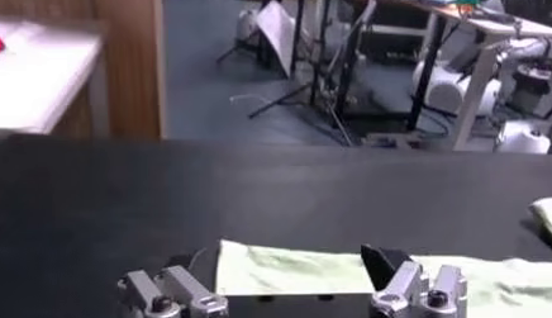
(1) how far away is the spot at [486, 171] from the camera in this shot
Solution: ~54.0cm
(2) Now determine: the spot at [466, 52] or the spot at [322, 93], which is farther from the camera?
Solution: the spot at [466, 52]
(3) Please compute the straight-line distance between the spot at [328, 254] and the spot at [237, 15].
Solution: ~477.2cm
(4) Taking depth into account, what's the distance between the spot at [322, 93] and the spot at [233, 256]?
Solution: ~218.8cm
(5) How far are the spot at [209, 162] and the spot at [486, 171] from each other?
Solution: ~35.5cm
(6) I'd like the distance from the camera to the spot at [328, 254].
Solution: ~37.6cm
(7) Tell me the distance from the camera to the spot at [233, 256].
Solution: ~35.2cm
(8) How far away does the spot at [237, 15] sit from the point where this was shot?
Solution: ~479.3cm
